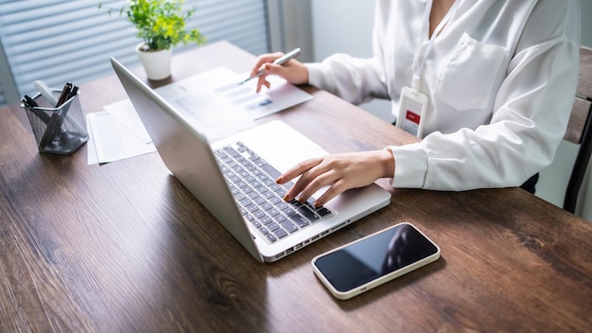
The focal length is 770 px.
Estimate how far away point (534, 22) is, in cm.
102.8
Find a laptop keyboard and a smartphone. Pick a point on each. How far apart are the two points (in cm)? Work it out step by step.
Laptop keyboard: at (265, 194), depth ≈ 99.1 cm
Smartphone: at (374, 260), depth ≈ 88.1 cm
Gap across the image ≈ 14.8 cm
Depth gap = 99.1 - 88.1 = 11.0 cm
Total distance = √(gap across the image² + depth gap²) = √(14.8² + 11.0²) = 18.4 cm
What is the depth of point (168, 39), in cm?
134.1
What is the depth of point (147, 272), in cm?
91.1
